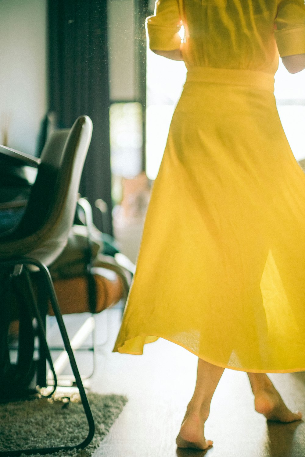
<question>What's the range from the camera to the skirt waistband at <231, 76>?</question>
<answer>I'd say 205.2 centimetres.</answer>
